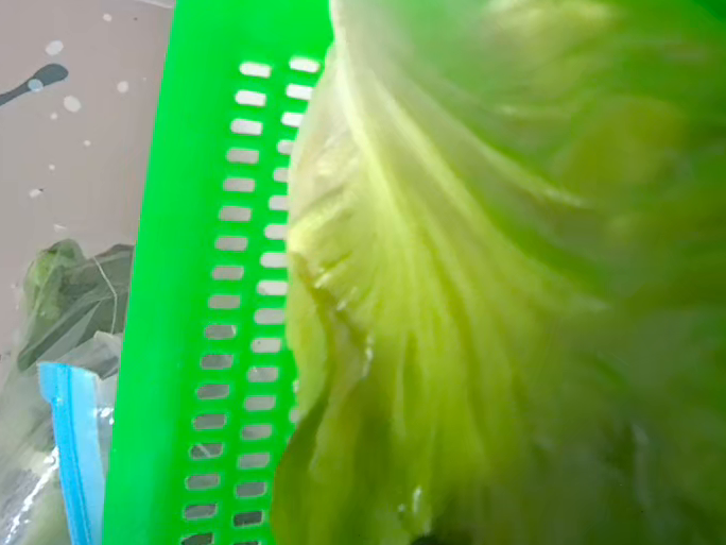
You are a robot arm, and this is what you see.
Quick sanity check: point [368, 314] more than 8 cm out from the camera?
yes
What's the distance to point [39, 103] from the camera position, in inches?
about 22.8 in
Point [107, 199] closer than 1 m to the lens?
yes
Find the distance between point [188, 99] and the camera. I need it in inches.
about 8.0 in
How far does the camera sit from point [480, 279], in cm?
about 9.7 cm
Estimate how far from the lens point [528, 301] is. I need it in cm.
about 9.3 cm
